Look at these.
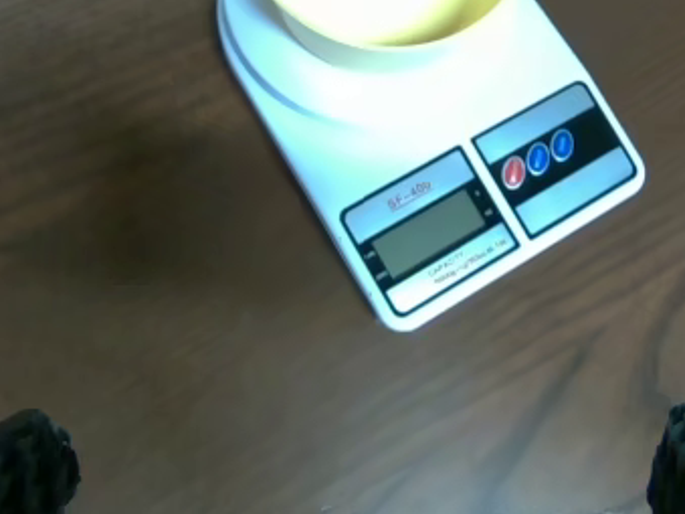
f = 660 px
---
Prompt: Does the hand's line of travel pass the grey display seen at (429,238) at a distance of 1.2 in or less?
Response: Nope.

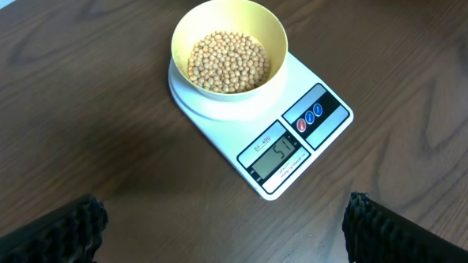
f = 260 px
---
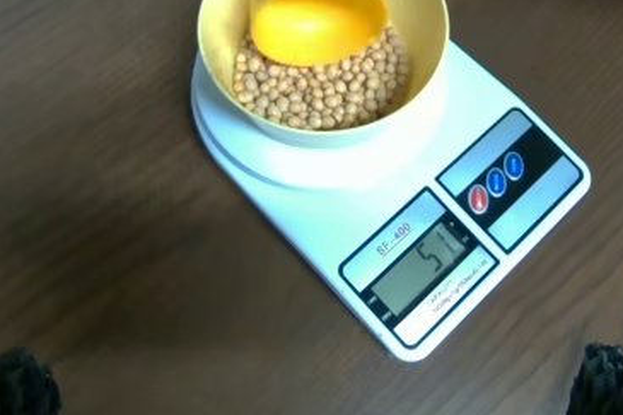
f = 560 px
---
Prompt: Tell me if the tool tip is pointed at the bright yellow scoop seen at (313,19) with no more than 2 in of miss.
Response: Yep.

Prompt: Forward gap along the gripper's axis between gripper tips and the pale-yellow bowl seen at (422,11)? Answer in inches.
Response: The pale-yellow bowl seen at (422,11) is 8.8 in ahead.

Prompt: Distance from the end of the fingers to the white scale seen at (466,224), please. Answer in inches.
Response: Around 8.4 in, I'd say.

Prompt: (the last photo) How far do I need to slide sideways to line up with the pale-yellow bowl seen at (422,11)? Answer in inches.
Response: Maybe 2.1 in right.

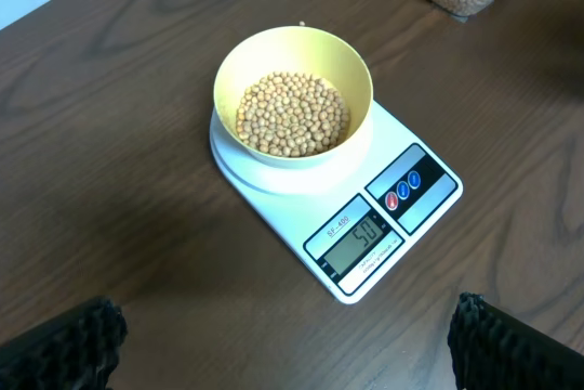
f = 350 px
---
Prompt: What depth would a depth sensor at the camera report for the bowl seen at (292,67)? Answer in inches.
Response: Estimated at 12.2 in.

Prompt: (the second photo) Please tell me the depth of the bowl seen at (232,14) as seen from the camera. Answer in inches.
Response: About 11.7 in.

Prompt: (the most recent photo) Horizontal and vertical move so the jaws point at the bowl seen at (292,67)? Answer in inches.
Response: Translate 0.1 in right and 1.5 in up.

